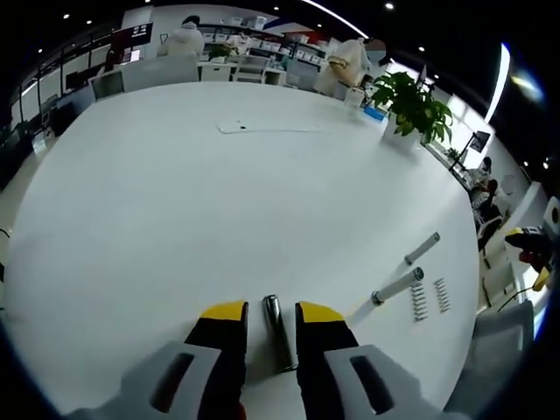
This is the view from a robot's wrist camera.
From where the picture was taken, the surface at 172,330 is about 0.099 m away.
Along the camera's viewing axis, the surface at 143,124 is 0.272 m out.
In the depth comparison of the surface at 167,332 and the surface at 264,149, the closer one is the surface at 167,332.
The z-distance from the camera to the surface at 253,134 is 0.314 m.
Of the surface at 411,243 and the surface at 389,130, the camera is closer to the surface at 411,243.
